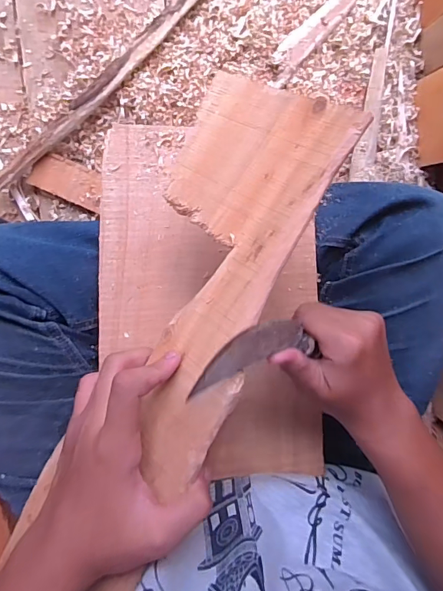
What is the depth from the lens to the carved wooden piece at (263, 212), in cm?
28.3
